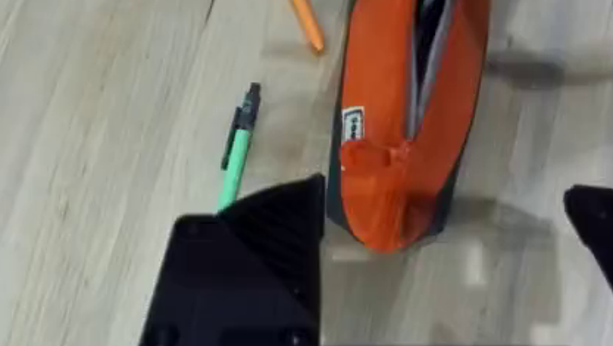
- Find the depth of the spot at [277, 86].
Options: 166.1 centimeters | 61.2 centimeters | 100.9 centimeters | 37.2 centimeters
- 37.2 centimeters
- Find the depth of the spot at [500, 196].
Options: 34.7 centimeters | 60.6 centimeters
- 34.7 centimeters
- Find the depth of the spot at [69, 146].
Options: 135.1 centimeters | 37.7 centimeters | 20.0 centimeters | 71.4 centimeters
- 37.7 centimeters
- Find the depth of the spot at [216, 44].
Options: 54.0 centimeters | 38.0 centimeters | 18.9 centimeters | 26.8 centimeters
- 38.0 centimeters
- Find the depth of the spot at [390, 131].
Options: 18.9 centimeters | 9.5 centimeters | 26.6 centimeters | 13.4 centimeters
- 26.6 centimeters
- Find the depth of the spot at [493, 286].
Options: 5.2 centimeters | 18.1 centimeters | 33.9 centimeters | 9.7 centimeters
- 33.9 centimeters
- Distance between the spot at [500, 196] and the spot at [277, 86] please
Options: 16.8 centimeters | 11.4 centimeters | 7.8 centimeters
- 16.8 centimeters
